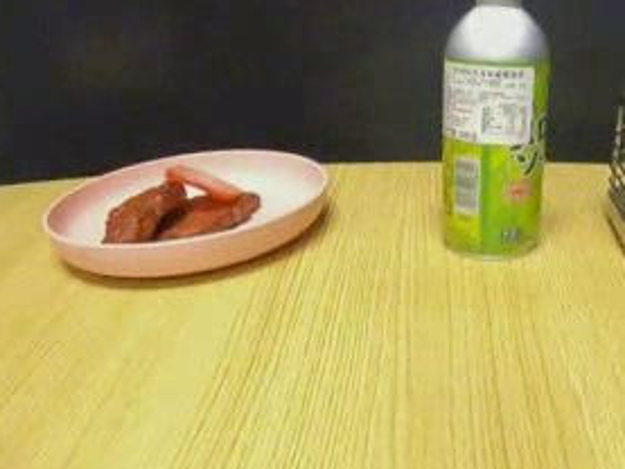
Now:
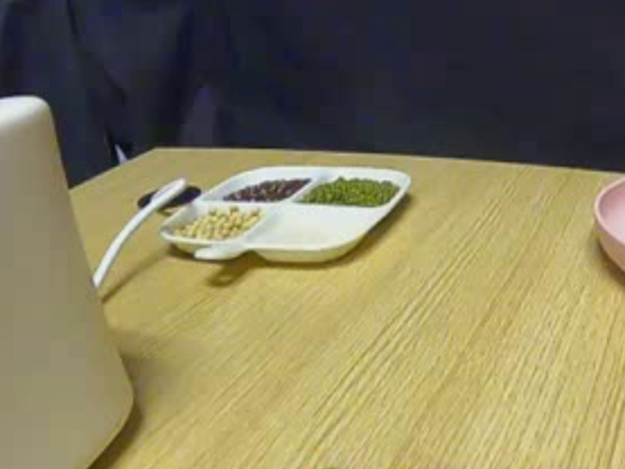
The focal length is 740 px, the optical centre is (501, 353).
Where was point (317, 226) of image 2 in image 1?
out of view
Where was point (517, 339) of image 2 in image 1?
out of view
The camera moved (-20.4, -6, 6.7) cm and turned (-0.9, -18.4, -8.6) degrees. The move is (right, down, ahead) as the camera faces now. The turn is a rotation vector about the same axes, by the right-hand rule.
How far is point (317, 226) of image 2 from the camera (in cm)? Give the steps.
In image 1: out of view, so can't triangulate
Depth by eye ≈ 48.4 cm
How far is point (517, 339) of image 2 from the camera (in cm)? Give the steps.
In image 1: out of view, so can't triangulate
Depth by eye ≈ 38.9 cm
